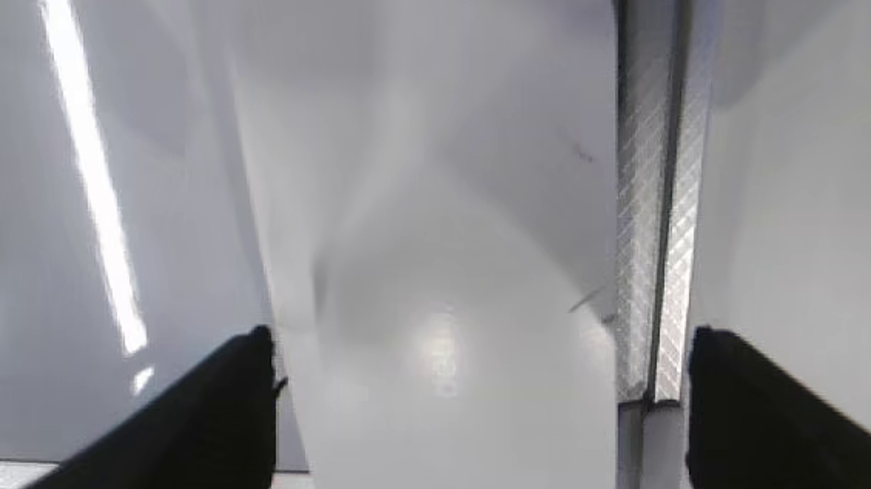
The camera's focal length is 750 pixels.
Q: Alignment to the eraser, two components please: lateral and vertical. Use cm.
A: Left: 0.5 centimetres, up: 1.6 centimetres
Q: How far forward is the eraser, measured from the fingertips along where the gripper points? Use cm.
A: 1.4 centimetres
